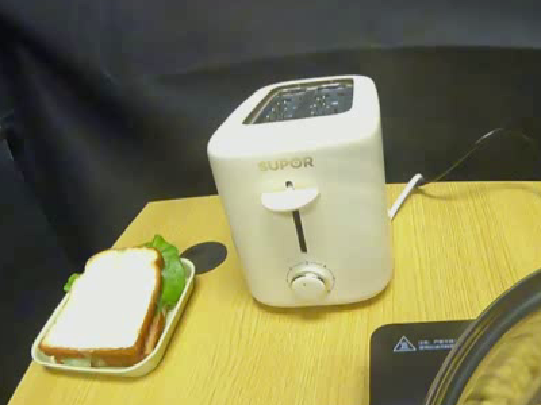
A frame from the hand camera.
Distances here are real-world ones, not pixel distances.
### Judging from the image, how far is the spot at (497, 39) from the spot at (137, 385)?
Approx. 21.6 inches

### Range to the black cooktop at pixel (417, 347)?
Approx. 8.5 inches

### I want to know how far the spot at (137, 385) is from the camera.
Approx. 11.0 inches

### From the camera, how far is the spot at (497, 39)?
Approx. 17.4 inches

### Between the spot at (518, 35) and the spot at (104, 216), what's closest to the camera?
The spot at (518, 35)

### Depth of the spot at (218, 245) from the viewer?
Approx. 17.1 inches

